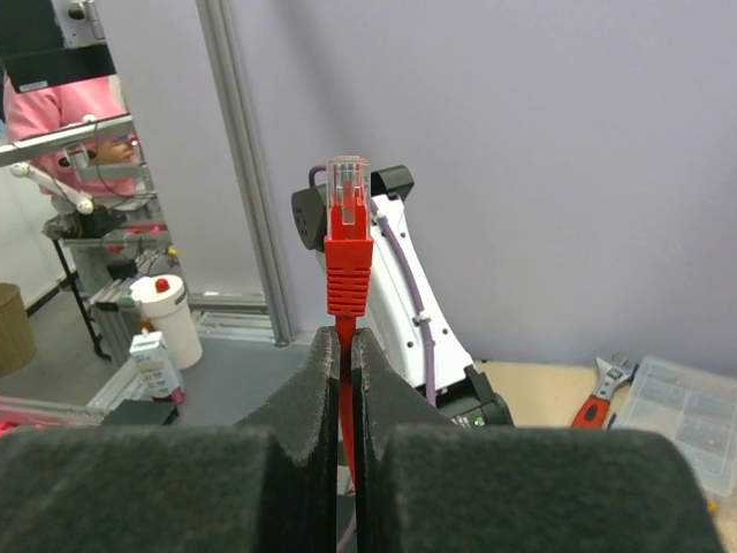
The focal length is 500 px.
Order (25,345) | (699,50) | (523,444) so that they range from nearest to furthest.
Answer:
(523,444), (699,50), (25,345)

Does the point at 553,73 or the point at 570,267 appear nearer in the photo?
the point at 553,73

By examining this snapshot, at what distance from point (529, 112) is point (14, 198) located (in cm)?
293.8

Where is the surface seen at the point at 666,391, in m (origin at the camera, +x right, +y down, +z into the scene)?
(0.418, 0.161, 0.709)

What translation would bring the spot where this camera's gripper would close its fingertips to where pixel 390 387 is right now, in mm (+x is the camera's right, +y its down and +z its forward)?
(11, -7, -52)

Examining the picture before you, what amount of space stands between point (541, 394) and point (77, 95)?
4.062 feet

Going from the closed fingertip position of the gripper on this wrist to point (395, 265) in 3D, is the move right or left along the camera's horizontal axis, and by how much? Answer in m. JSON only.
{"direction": "right", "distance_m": 0.030}

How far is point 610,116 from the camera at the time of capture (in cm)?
66.1

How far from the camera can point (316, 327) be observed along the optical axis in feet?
3.13

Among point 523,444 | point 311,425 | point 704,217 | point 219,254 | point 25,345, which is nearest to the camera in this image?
point 523,444

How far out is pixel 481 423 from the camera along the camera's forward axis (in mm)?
401

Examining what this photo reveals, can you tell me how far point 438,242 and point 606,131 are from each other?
283 millimetres

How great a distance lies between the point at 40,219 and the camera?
2.81 metres

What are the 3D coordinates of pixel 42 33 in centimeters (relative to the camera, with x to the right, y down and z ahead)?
(-64.6, -47.9, 96.3)

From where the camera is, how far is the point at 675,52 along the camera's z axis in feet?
2.00

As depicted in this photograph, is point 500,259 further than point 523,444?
Yes

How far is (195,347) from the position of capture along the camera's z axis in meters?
0.92

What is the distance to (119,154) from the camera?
3.845 feet

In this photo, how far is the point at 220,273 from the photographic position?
114.8cm

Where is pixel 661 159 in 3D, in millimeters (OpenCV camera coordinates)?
(390, -156, 676)

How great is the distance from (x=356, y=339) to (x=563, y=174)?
66.6 centimetres

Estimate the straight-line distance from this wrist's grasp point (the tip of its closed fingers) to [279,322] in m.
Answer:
0.80

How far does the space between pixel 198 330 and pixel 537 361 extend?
2.174 ft

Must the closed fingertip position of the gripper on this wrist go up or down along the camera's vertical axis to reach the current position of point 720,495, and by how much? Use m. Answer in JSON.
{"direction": "down", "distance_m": 0.222}

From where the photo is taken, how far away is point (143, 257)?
57.26 inches

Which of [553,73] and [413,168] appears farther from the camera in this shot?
[413,168]

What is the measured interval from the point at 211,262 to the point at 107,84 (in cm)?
57.0
